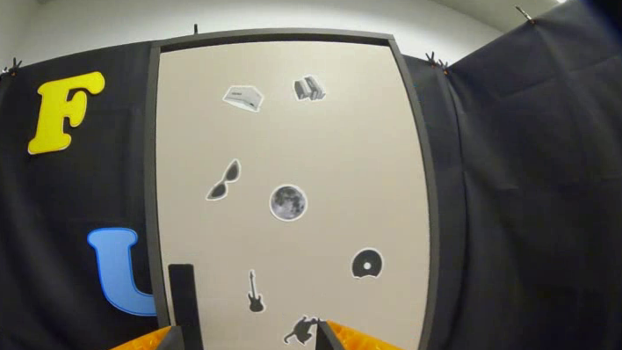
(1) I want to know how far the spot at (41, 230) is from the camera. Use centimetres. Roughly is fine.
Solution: The depth is 57 centimetres.
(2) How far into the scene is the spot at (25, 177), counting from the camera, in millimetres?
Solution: About 585 millimetres from the camera.
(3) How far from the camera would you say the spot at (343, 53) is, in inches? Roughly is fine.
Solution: I'd estimate 15 inches.
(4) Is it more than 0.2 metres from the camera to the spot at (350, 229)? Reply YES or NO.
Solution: YES.
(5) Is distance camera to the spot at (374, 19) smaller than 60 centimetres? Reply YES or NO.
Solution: NO.
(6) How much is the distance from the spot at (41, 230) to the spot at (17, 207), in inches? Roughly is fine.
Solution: Somewhere around 5 inches.
